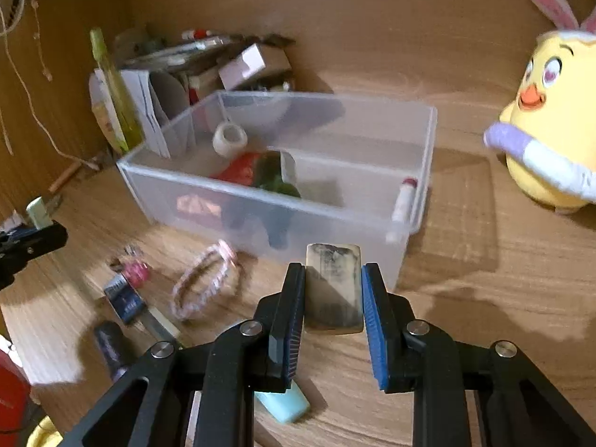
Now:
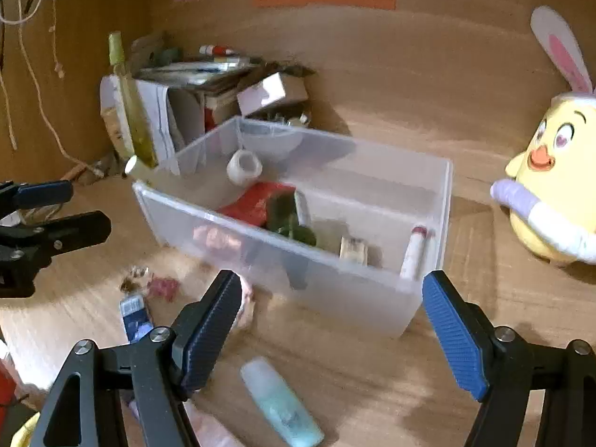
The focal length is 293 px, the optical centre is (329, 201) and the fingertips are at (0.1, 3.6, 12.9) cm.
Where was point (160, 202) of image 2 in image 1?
[144, 175]
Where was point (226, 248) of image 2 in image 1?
[208, 215]
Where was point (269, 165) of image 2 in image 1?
[255, 136]
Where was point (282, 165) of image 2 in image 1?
[269, 136]
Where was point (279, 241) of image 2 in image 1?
[262, 196]
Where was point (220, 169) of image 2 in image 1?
[207, 145]
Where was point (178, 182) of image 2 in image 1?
[164, 158]
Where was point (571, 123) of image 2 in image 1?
[558, 57]
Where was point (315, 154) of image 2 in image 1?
[301, 121]
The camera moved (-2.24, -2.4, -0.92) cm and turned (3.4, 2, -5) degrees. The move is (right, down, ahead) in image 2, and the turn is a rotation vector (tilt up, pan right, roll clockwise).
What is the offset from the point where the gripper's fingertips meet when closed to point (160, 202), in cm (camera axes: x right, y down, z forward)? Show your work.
In image 1: (144, 175)
Lens distortion: too large to triangulate
Estimated depth: about 21.5 cm
Right of the camera: about -14.2 cm
Down from the camera: about 0.1 cm
From the fingertips = (right, down, depth) - fingertips = (-14.2, 0.1, 21.5) - (0.1, 3.6, 12.9) = (-14.3, -3.5, 8.6) cm
Between the fingers? no
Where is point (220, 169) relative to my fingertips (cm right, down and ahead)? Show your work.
In image 1: (207, 145)
Lens distortion: too large to triangulate
Estimated depth: about 32.7 cm
Right of the camera: about -12.9 cm
Down from the camera: about -3.8 cm
From the fingertips = (right, down, depth) - fingertips = (-12.9, -3.8, 32.7) - (0.1, 3.6, 12.9) = (-13.0, -7.4, 19.8) cm
Between the fingers? no
